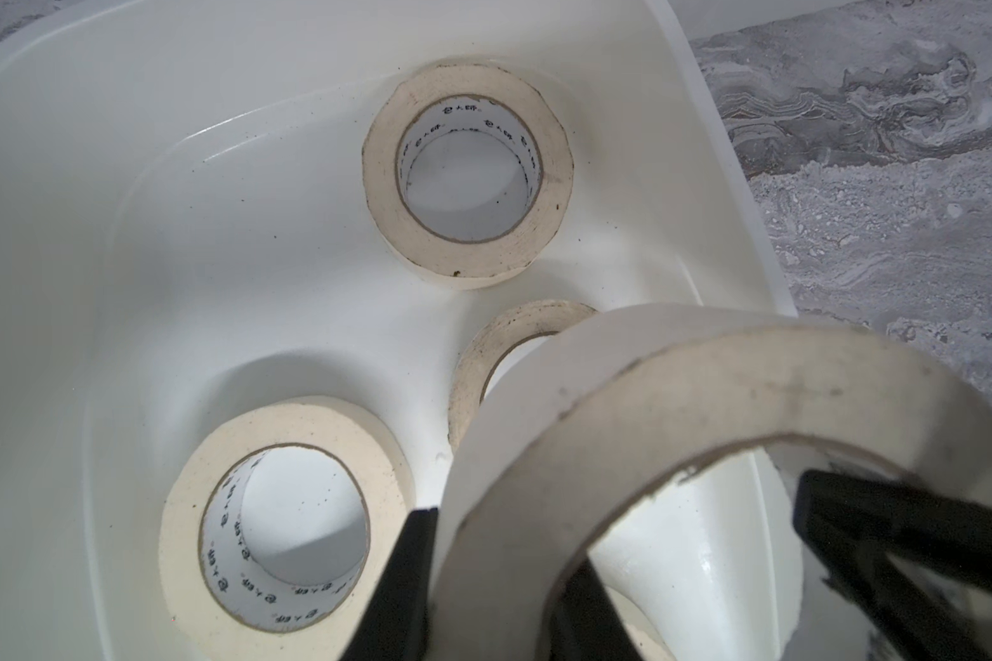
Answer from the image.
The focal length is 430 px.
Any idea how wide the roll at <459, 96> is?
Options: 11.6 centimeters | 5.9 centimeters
11.6 centimeters
